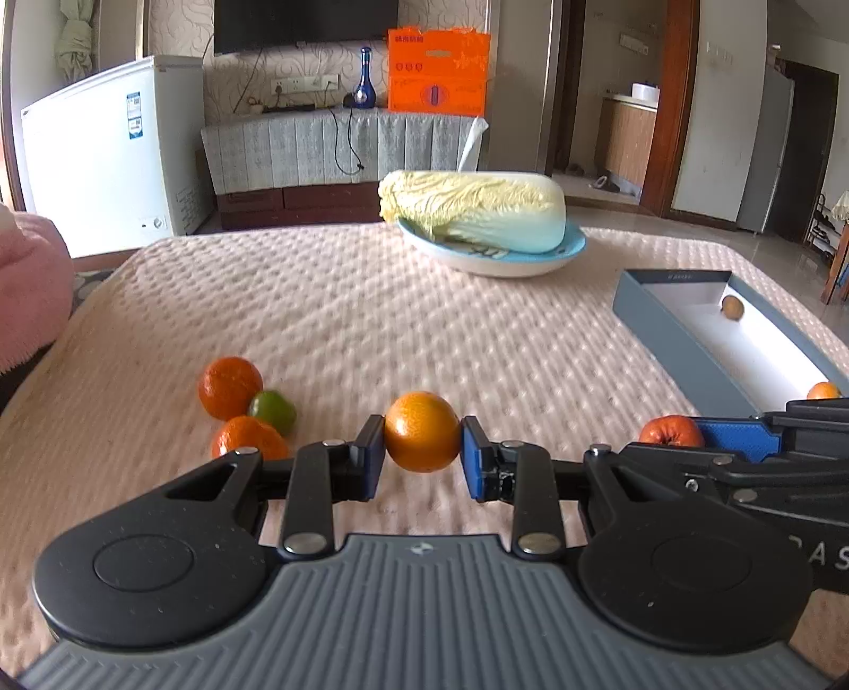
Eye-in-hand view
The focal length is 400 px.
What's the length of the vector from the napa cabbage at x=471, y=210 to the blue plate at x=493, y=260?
I'd say 7.5 cm.
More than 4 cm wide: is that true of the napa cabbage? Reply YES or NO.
YES.
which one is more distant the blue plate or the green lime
the blue plate
